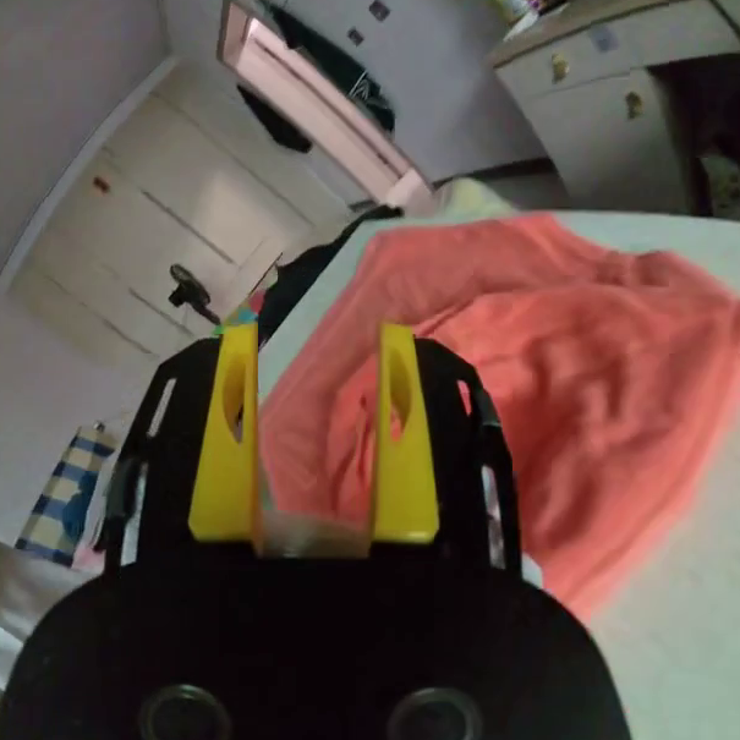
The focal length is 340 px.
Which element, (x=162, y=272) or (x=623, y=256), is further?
(x=162, y=272)

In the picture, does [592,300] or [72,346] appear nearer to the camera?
[592,300]

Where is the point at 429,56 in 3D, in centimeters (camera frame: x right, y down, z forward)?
(37.8, -158.9, 131.4)

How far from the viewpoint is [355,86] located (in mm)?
1734

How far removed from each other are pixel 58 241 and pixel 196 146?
181.0cm

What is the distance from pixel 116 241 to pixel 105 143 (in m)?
1.071

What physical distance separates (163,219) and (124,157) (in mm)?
815

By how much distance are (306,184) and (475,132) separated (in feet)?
7.501

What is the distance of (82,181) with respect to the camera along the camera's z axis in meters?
2.342

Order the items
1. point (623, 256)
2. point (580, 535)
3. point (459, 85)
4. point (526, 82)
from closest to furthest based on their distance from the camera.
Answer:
point (580, 535) < point (623, 256) < point (526, 82) < point (459, 85)

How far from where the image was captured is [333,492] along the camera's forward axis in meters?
0.346

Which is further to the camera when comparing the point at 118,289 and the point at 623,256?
the point at 118,289

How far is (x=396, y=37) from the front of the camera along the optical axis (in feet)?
4.170

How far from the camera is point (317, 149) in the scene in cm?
290.4

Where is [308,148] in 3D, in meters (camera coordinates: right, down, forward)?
(-0.556, -2.164, 2.900)

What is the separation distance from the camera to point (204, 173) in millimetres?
2888

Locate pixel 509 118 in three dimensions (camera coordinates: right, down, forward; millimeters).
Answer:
(789, -1280, 1442)

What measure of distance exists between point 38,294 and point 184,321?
1.726 m

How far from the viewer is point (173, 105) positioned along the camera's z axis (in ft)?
8.093

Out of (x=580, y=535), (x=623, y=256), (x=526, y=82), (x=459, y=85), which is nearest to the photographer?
(x=580, y=535)

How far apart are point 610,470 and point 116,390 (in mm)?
4113

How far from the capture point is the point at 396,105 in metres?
1.807

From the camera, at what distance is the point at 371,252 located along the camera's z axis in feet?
2.081
